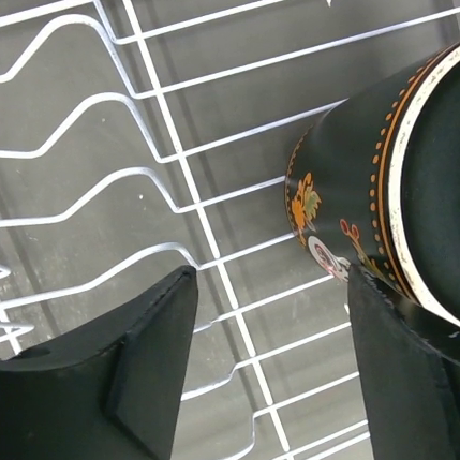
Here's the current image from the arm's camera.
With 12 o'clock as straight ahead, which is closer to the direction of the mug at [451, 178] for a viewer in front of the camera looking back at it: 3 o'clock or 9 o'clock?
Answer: 9 o'clock
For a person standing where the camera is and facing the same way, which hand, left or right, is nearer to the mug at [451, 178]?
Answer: Right
